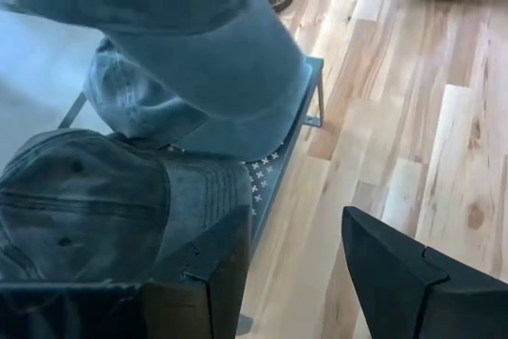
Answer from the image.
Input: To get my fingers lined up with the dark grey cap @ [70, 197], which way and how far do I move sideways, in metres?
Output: Relative to the jaws, the side-to-side position of the dark grey cap @ [70, 197] is 0.175 m left.
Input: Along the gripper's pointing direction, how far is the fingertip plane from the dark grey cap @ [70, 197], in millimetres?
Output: Looking down the gripper's axis, the fingertips are behind the dark grey cap @ [70, 197] by 129 mm.
